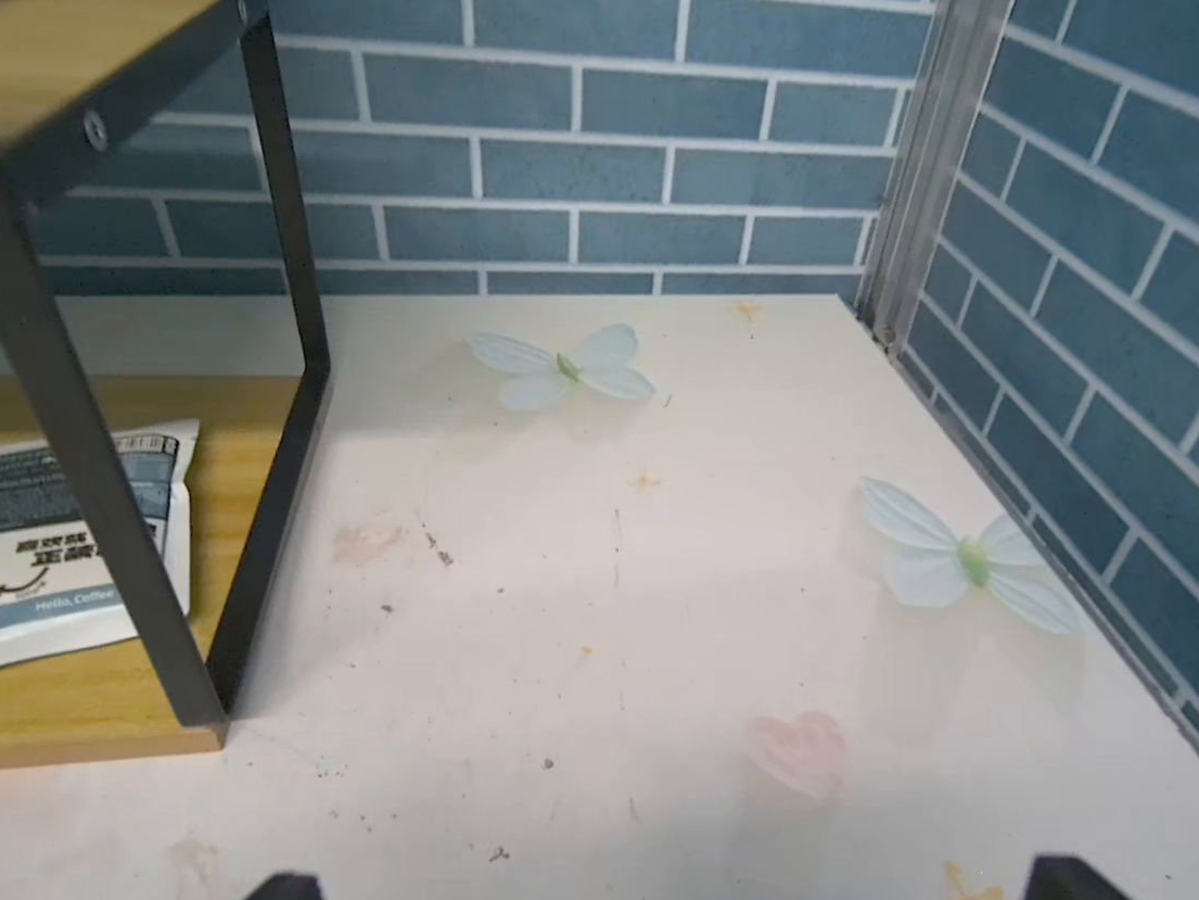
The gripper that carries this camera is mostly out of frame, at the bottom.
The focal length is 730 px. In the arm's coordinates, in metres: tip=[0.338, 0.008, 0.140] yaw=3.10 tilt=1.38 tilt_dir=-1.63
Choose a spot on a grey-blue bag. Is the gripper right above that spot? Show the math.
Grey-blue bag: at (21, 556)
Going straight down, the gripper lands: below the image
Gap right in the image ≈ -0.220 m
Gap up in the image ≈ 0.146 m
Image right, in the arm's axes = (cos(yaw), sin(yaw)) = (cos(3.10), sin(3.10)) = (-0.999, 0.042)
Image up, in the arm's axes = (-sin(yaw), cos(yaw)) = (-0.042, -0.999)
Move = gap right × image right + gap up × image up = -0.220 × (-0.999, 0.042) + 0.146 × (-0.042, -0.999) = (0.214, -0.155) m
Goal = tip + move = (0.338, 0.008) + (0.214, -0.155) = (0.552, -0.147) m
Distance to move = √(0.214² + (-0.155)²) = 0.264 m
Lined up (within 0.02 m)? 0.264 ≥ 0.02, so no
